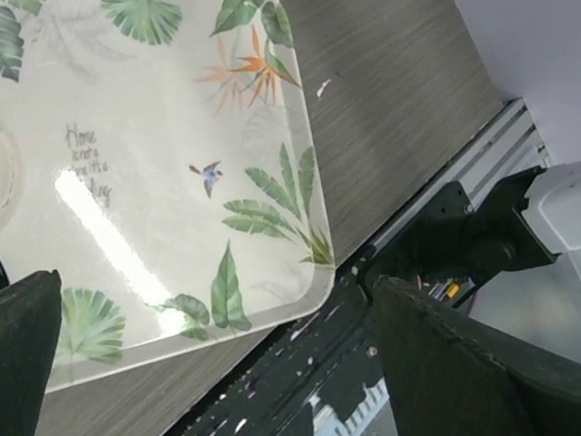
Input: Which of the spot at (x=313, y=86) and the tray at (x=194, y=107) is at the greater distance from the camera?
Output: The spot at (x=313, y=86).
Input: Let me check the distance from the tray at (x=194, y=107) to the spot at (x=94, y=293).
Output: 174 millimetres.
Input: Which is more close to camera, the spot at (x=298, y=280) or the spot at (x=40, y=95)?
Output: The spot at (x=40, y=95).
Input: Compute the depth of the spot at (x=203, y=17) in camera coordinates.
Output: 481 millimetres.
Input: The spot at (x=105, y=263) or the spot at (x=477, y=281), farther from camera?
Output: The spot at (x=477, y=281).
Input: Estimate the distance between the camera and the spot at (x=94, y=293).
Output: 387 millimetres.
